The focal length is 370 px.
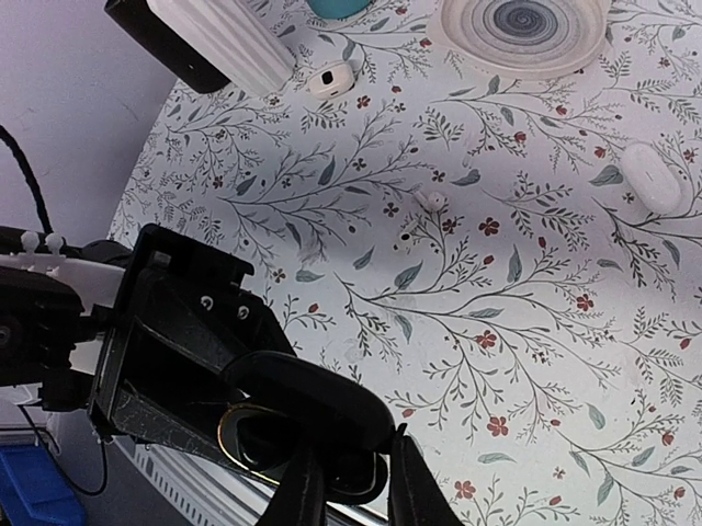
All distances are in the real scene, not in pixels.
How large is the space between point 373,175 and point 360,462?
1.004 ft

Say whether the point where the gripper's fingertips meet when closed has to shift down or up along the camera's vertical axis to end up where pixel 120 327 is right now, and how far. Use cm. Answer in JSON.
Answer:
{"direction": "up", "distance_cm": 2.5}

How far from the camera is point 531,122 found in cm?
31.0

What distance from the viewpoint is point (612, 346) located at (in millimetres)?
246

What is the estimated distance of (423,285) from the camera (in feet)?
1.054

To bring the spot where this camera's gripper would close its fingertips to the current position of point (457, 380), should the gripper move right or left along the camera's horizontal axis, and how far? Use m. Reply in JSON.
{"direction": "right", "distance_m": 0.086}

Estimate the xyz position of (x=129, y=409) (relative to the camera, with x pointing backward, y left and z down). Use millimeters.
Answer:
(-120, 86, 58)

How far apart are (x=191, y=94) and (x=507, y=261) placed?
531 millimetres

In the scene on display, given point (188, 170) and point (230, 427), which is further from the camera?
point (188, 170)

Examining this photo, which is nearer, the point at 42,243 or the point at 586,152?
the point at 42,243

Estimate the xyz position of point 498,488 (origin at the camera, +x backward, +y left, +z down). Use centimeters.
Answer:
(-25.6, -12.2, 18.9)

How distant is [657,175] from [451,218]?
19.1 centimetres

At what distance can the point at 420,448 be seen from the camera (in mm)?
290

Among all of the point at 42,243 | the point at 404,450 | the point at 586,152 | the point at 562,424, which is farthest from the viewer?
the point at 586,152

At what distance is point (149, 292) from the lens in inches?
5.00

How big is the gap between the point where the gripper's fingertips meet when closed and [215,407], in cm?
6.6

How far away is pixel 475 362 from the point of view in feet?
0.950

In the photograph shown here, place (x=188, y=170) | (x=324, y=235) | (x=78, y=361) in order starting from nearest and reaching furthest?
1. (x=78, y=361)
2. (x=324, y=235)
3. (x=188, y=170)

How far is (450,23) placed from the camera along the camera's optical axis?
35.2 cm

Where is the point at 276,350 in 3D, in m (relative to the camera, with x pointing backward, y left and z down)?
(-0.158, 0.033, 0.039)

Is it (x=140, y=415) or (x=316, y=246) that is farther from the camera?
(x=316, y=246)

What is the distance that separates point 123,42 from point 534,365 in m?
0.768

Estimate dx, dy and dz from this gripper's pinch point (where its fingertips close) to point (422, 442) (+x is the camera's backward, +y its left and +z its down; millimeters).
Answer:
(-198, -59, 102)

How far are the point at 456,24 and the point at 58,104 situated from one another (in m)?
0.609

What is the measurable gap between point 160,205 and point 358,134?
1.022ft

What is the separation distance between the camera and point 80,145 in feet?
1.670

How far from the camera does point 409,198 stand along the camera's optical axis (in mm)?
344
